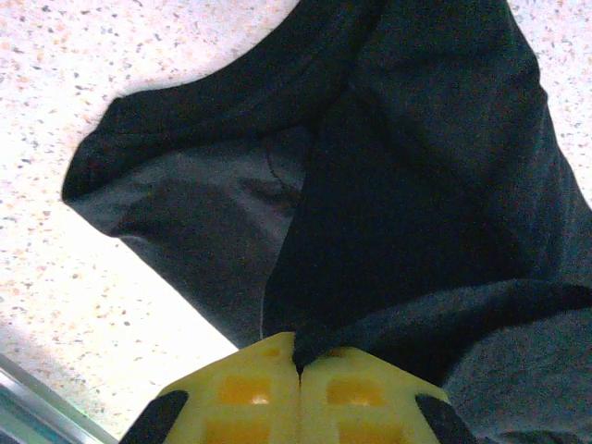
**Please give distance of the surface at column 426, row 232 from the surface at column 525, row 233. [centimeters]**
~6.1 centimeters

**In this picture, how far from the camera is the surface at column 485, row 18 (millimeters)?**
Approximately 198 millimeters.

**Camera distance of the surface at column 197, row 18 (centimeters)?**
It's roughly 18.2 centimeters from the lens.

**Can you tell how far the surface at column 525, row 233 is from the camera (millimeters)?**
Roughly 196 millimeters.

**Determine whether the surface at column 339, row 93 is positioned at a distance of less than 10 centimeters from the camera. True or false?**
false

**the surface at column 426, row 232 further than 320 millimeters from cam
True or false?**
false

